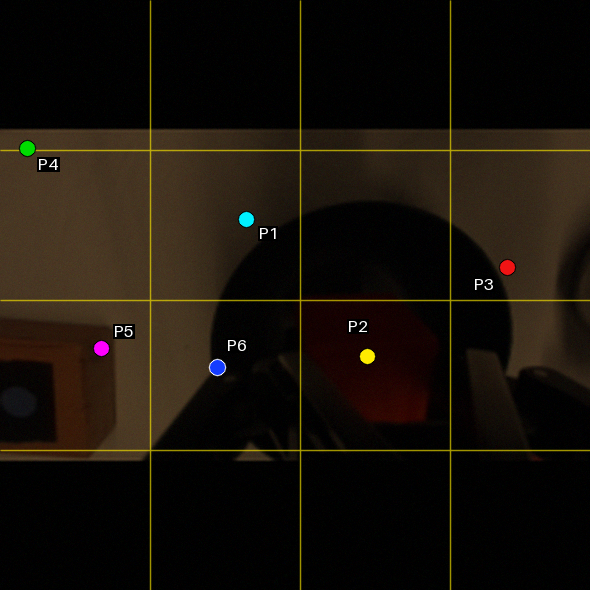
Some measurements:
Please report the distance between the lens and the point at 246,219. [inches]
8.9

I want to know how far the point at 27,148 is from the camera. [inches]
8.3

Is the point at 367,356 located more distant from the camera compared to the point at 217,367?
No.

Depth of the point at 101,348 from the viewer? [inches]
9.0

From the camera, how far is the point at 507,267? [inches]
9.4

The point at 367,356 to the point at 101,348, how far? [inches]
7.8

